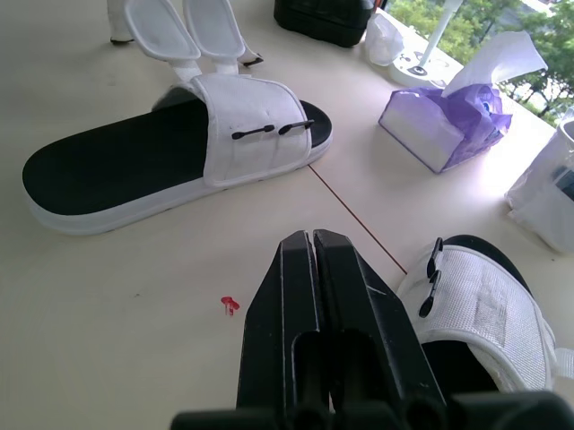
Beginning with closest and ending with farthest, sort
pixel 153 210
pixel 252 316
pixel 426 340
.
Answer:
pixel 252 316 < pixel 426 340 < pixel 153 210

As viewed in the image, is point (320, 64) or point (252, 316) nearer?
point (252, 316)

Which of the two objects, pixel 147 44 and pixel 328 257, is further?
pixel 147 44

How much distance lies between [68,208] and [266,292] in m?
0.201

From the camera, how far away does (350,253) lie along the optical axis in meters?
0.078

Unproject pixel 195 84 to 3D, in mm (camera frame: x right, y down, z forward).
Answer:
(-67, -98, 257)

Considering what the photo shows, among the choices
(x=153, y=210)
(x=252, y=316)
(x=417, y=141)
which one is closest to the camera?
(x=252, y=316)

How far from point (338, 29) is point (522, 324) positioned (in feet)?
1.477

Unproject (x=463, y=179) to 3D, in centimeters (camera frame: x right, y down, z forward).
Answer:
(19.1, -4.1, 37.7)

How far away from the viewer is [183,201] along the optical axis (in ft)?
0.865

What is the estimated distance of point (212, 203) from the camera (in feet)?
0.930

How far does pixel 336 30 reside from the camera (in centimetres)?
49.8

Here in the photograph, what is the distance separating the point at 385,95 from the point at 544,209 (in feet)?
0.762

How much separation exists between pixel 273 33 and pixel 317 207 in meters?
0.321

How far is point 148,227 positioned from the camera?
0.258 meters

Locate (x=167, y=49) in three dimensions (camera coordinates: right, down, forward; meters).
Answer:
(-0.097, -0.136, 0.282)

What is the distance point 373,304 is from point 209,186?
0.220 meters

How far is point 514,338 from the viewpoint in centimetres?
18.7

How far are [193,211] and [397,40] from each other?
38.4 centimetres

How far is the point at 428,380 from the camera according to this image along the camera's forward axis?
0.060m

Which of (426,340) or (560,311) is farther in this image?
(560,311)

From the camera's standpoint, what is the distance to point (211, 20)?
30.3 cm

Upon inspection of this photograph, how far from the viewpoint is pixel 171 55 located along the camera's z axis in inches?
10.98
